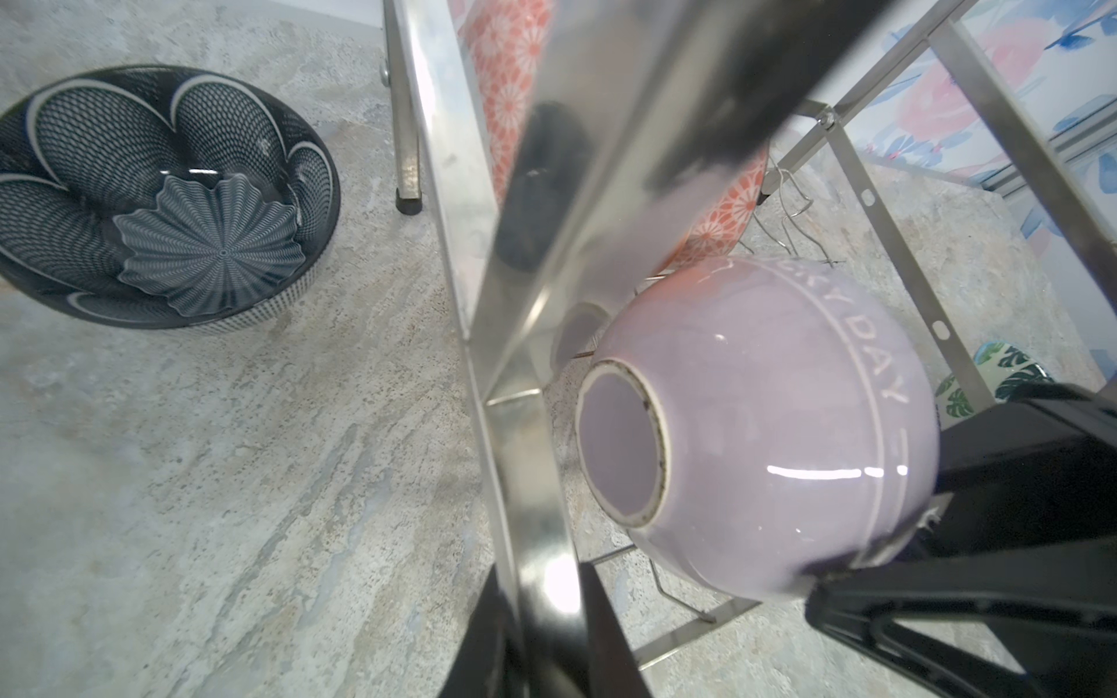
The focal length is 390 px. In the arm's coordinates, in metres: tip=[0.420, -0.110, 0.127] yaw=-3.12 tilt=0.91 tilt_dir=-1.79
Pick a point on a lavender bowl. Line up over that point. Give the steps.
Lavender bowl: at (774, 423)
Spot straight below the gripper: (546, 584)
Gap right in the image ≈ 0.052 m
Gap up in the image ≈ 0.034 m
Image right, in the arm's axes = (cos(yaw), sin(yaw)) = (cos(-3.12), sin(-3.12)) = (-1.000, -0.022)
Image up, in the arm's axes = (-sin(yaw), cos(yaw)) = (0.022, -1.000)
Move = gap right · image right + gap up · image up = 0.052 · (-1.000, -0.022) + 0.034 · (0.022, -1.000) = (-0.051, -0.035) m
Goal = tip + move = (0.420, -0.110) + (-0.051, -0.035) = (0.369, -0.145) m
Distance to move = √((-0.051)² + (-0.035)²) = 0.062 m
Lined up already (within 0.02 m)? 0.062 ≥ 0.02, so no
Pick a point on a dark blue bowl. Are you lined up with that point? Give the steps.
Dark blue bowl: at (152, 199)
Spot straight below the gripper: (546, 584)
Gap right in the image ≈ -0.166 m
Gap up in the image ≈ 0.148 m
Image right, in the arm's axes = (cos(yaw), sin(yaw)) = (cos(-3.12), sin(-3.12)) = (-1.000, -0.022)
Image up, in the arm's axes = (-sin(yaw), cos(yaw)) = (0.022, -1.000)
Move = gap right · image right + gap up · image up = -0.166 · (-1.000, -0.022) + 0.148 · (0.022, -1.000) = (0.169, -0.144) m
Goal = tip + move = (0.420, -0.110) + (0.169, -0.144) = (0.589, -0.254) m
Distance to move = √(0.169² + (-0.144)²) = 0.222 m
Lined up (within 0.02 m)? 0.222 ≥ 0.02, so no
